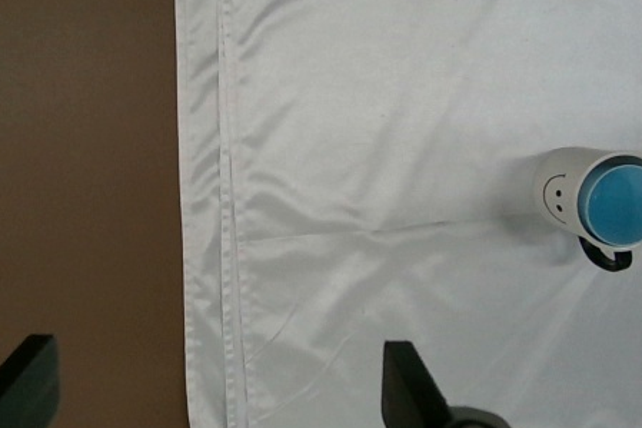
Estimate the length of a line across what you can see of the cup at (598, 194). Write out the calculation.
Real size ≈ 8.9 cm
Edge pixels: (570, 232), (630, 154)
Apparent size = √((630 − 570)² + (232 − 154)²) = 98 px
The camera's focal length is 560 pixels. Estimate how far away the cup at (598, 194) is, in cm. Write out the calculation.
Distance from the camera = focal length × real size ÷ apparent size = 560 × 8.9 ÷ 98 = 50.9 cm
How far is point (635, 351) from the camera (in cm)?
61.5
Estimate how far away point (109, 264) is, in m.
0.59
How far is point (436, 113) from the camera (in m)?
0.58
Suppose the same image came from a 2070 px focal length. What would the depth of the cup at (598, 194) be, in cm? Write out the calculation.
Distance from the camera = focal length × real size ÷ apparent size = 2070 × 8.9 ÷ 98 = 188.0 cm
